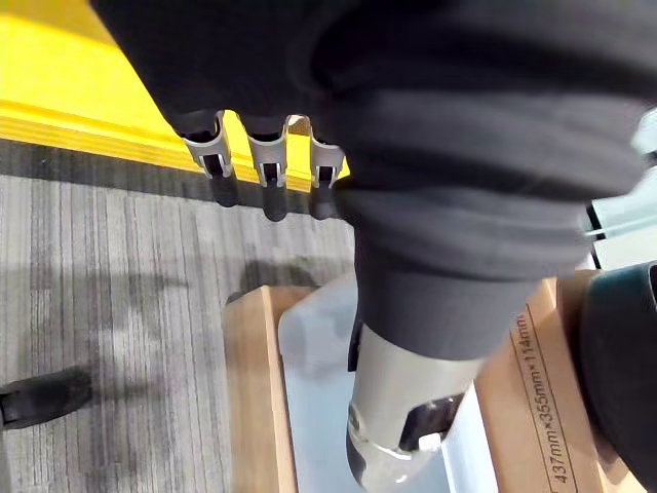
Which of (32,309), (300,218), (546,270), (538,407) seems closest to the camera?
(546,270)

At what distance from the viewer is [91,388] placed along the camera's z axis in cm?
47.2

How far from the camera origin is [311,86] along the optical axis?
0.06 metres

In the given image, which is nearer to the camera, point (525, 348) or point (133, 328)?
point (525, 348)

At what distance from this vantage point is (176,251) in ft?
1.97

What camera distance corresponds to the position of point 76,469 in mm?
436

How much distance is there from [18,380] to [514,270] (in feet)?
2.04

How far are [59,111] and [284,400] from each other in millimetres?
496

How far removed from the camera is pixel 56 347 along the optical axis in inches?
18.27

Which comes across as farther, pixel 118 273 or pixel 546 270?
pixel 118 273

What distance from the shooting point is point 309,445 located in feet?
1.42

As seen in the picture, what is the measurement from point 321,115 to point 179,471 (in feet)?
2.07

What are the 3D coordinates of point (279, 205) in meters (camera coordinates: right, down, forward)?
(-0.035, -0.032, 0.192)

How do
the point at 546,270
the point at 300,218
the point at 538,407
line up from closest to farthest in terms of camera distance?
the point at 546,270 < the point at 538,407 < the point at 300,218

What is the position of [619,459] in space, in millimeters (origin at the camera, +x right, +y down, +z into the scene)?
(169, 119, 180)

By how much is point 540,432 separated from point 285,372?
1.207ft

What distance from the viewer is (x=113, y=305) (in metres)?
0.52

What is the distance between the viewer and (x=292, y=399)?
476mm

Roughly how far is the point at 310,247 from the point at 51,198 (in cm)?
49.7

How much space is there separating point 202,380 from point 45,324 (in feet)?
0.82

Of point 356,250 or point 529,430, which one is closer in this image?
point 356,250

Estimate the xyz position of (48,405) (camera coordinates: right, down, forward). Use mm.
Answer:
(-384, 196, 409)

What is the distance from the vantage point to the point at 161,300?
0.56 metres
